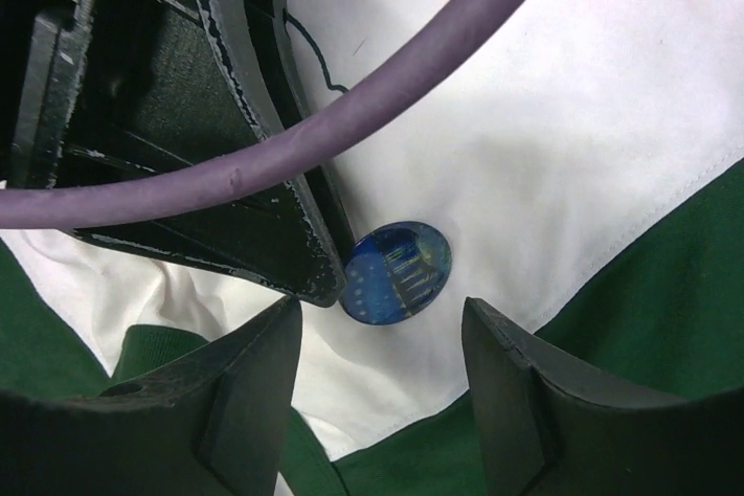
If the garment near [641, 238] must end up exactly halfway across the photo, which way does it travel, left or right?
left
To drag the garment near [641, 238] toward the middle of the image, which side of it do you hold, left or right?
left
